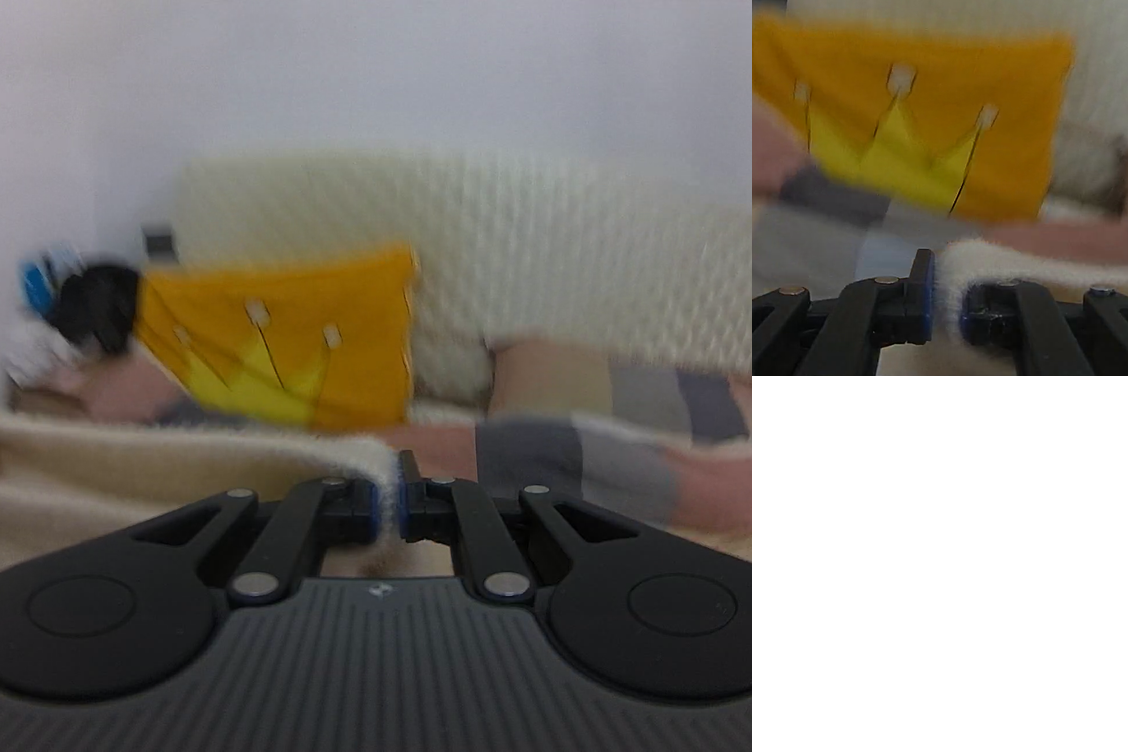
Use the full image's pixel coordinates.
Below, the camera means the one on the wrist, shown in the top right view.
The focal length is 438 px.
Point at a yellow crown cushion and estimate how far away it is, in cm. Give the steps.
Location: (913, 126)
Edges: (772, 109), (1054, 130)
Size in pixels = sqrt((1054 - 772)**2 + (130 - 109)**2) = 283 px
True size ~ 51.3 cm
Depth = focal length * true size / size in pixels = 438 * 51.3 / 283 = 79.4 cm
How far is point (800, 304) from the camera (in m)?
0.09
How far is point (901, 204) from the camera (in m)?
0.69
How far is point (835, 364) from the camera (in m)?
0.07
